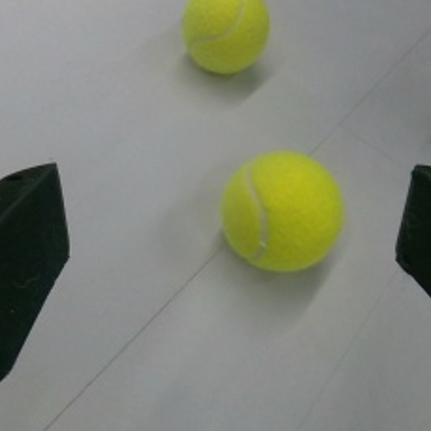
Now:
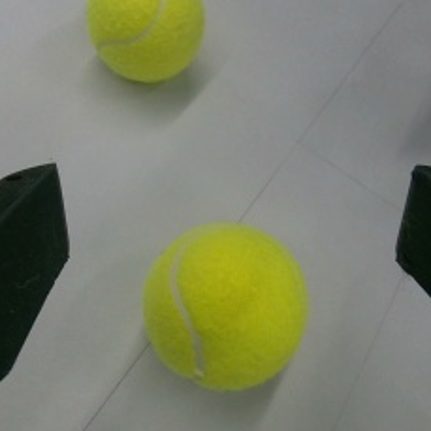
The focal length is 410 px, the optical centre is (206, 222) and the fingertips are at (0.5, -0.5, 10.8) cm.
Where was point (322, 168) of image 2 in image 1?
[359, 145]
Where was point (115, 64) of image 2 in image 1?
[201, 57]
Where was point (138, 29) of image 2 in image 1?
[222, 28]
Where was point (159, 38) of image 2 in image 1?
[236, 36]
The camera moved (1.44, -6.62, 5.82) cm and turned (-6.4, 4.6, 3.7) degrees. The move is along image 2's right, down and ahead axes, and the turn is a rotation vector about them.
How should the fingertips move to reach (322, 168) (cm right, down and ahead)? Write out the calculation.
In image 1: (359, 145)
Lens distortion: small
Without the rotation = (359, 145) rotated by (6.4, -4.6, -3.7) degrees = (320, 90)
Shift in y = 90 − 168 = -78 px
Pixels from centre = 90 − 222 = -132 px
Depth = (focal length × move down − pixels from centre × move ahead) ÷ shift = (410 × (-6.62) − (-132) × 5.82) ÷ (-78) = (-2714.2 − (-768.24)) ÷ (-78) = -1945.96 ÷ (-78) = 24.9 cm
Right of the camera = (x − centre x) × depth ÷ focal length = (322 − 206) × 24.9 ÷ 410 = 7.0 cm
Down from the camera = (y − centre y) × depth ÷ focal length = (168 − 222) × 24.9 ÷ 410 = -3.3 cm
From the fingertips = (right, down, depth) − fingertips = (7.0, -3.3, 24.9) − (0.5, -0.5, 10.8) = (6.5, -2.8, 14.1) cm
Is that point where the fingertips would close? no
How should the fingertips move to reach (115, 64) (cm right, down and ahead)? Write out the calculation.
In image 1: (201, 57)
Lens distortion: small
Without the rotation = (201, 57) rotated by (6.4, -4.6, -3.7) degrees = (154, 2)
Shift in y = 2 − 64 = -62 px
Pixels from centre = 2 − 222 = -220 px
Depth = (focal length × move down − pixels from centre × move ahead) ÷ shift = (410 × (-6.62) − (-220) × 5.82) ÷ (-62) = (-2714.2 − (-1280.4)) ÷ (-62) = -1433.8 ÷ (-62) = 23.1 cm
Right of the camera = (x − centre x) × depth ÷ focal length = (115 − 206) × 23.1 ÷ 410 = -5.1 cm
Down from the camera = (y − centre y) × depth ÷ focal length = (64 − 222) × 23.1 ÷ 410 = -8.9 cm
From the fingertips = (right, down, depth) − fingertips = (-5.1, -8.9, 23.1) − (0.5, -0.5, 10.8) = (-5.6, -8.4, 12.3) cm
Is that point where the fingertips would close? no
